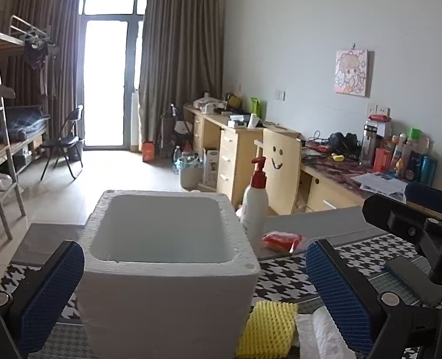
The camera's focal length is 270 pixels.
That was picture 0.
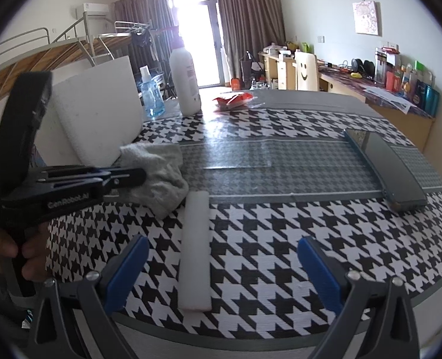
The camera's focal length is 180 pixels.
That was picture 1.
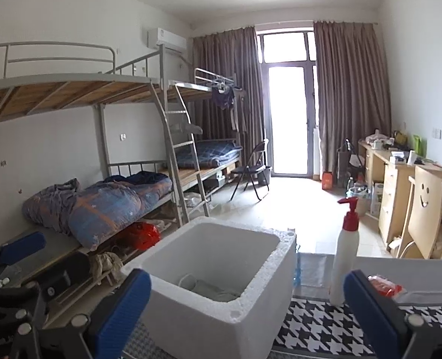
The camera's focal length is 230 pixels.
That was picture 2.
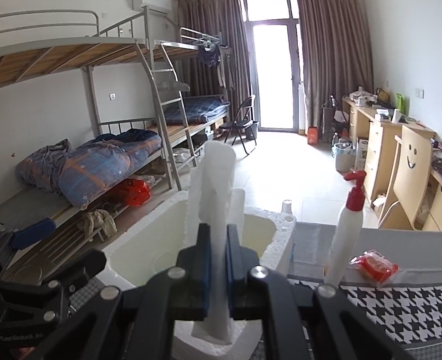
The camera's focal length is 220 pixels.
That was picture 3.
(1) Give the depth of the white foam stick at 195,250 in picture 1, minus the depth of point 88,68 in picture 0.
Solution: -3.11m.
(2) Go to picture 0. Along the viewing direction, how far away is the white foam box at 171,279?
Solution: 0.21m.
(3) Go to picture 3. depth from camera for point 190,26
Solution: 3.25m.
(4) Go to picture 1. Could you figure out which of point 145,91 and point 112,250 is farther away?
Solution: Point 145,91.
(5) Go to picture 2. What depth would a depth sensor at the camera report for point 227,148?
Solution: 3.62m.
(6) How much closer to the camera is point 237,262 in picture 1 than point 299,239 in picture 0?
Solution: 0.41m.
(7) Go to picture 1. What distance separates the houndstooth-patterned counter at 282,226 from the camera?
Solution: 0.14m.
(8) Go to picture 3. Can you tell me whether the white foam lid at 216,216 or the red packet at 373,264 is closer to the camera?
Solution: The white foam lid.
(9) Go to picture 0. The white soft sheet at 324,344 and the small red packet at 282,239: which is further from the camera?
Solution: The small red packet.
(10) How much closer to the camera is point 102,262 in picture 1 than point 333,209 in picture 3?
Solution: 1.57m.
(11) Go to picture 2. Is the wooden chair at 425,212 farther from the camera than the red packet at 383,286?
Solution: Yes.
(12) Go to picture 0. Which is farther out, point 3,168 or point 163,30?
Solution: Point 163,30.
